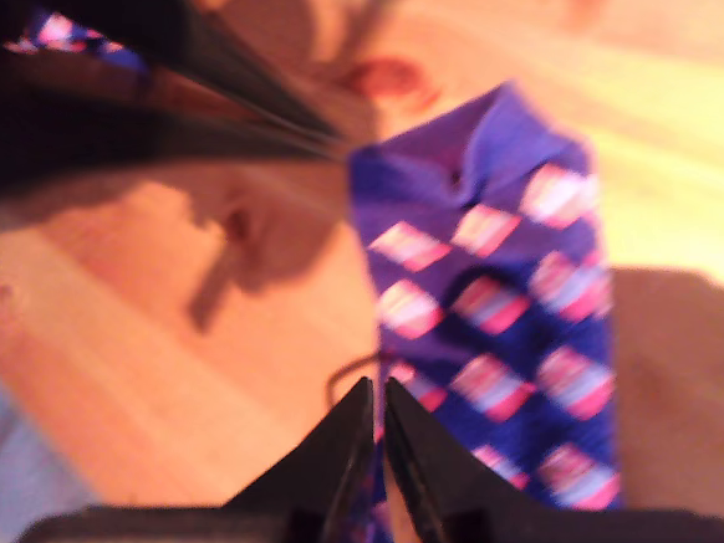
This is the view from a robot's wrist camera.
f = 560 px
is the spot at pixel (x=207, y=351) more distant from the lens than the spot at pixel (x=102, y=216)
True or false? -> false
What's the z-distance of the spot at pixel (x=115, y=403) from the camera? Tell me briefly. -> 0.292 m or so.
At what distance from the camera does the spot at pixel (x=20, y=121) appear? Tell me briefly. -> Looks like 0.113 m.
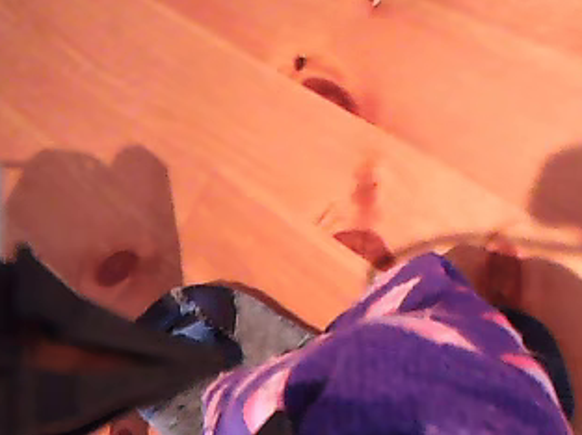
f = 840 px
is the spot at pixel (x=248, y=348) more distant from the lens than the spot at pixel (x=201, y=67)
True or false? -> false
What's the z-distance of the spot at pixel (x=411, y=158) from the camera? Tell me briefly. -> 0.332 m or so.
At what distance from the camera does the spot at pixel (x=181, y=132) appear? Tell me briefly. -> Looks like 0.400 m.
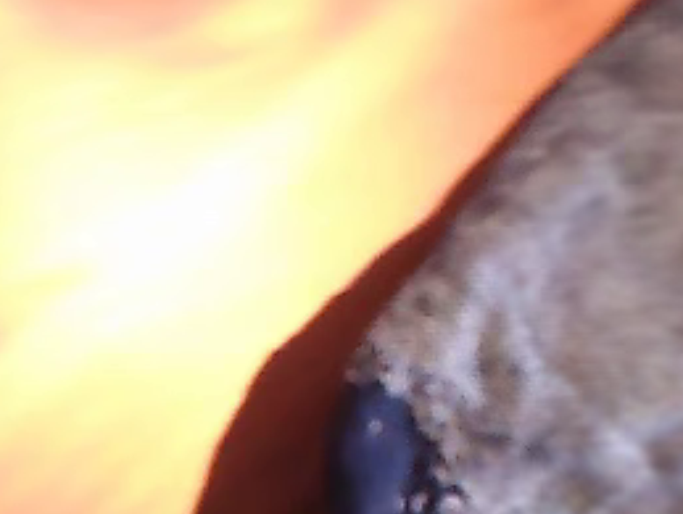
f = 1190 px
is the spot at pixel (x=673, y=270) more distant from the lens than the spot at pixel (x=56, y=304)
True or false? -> true
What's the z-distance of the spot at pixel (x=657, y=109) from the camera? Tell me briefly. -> 0.152 m or so.
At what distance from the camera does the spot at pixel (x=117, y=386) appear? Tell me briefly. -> Looks like 0.127 m.
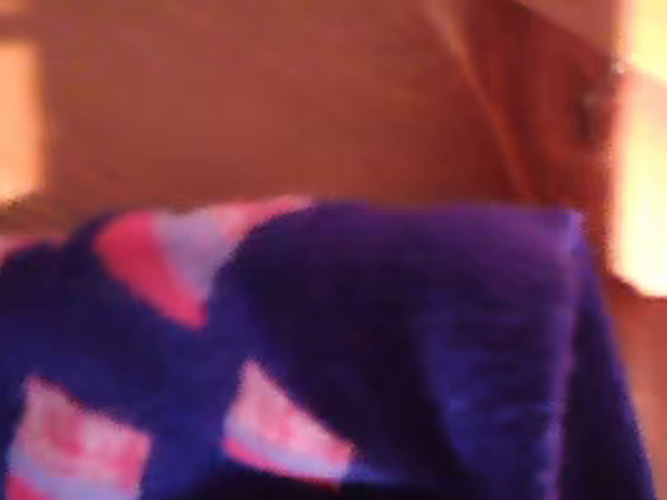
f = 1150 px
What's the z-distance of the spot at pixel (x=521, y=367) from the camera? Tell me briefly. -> 0.116 m or so.
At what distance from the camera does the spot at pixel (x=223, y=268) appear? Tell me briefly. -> Looks like 0.135 m.
